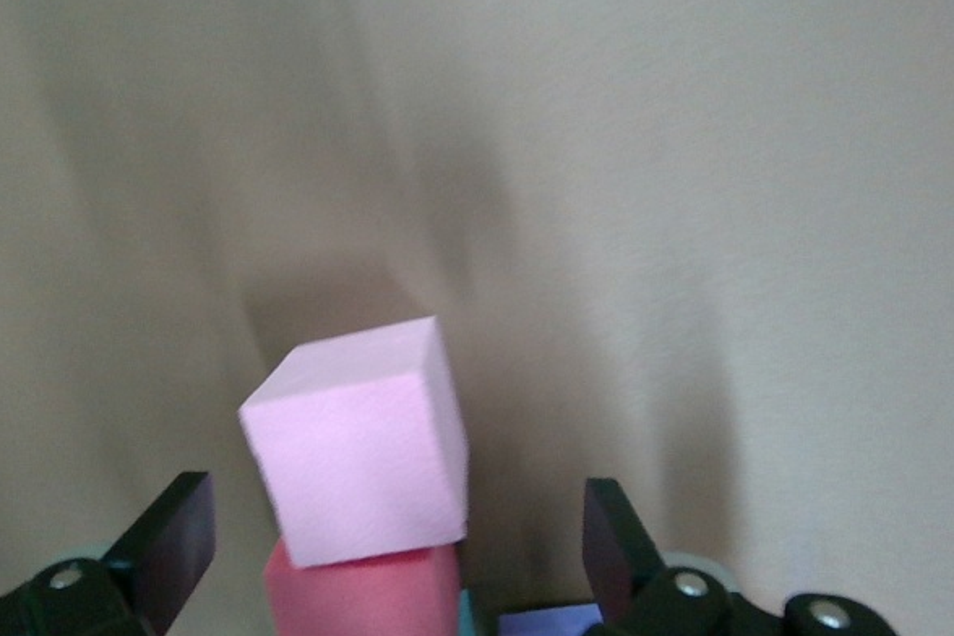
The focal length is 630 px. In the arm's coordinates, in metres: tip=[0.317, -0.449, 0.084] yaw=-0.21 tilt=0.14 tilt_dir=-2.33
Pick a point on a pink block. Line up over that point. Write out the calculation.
Pink block: at (357, 445)
Going straight down, the gripper lands at: (414, 452)
Error right in the picture ≈ -0.017 m
Error up in the picture ≈ 0.003 m
Picture right, in the arm's axes = (cos(yaw), sin(yaw)) = (cos(-0.21), sin(-0.21)) = (0.978, -0.208)
Picture up, in the arm's axes = (-sin(yaw), cos(yaw)) = (0.208, 0.978)
Move = error right * picture right + error up * picture up = -0.017 * (0.978, -0.208) + 0.003 * (0.208, 0.978) = (-0.016, 0.006) m
Goal = tip + move = (0.317, -0.449) + (-0.016, 0.006) = (0.301, -0.443) m
Distance to move = sqrt((-0.016)^2 + 0.006^2) = 0.017 m
Already lined up (within 0.02 m)? 0.017 < 0.02, so yes
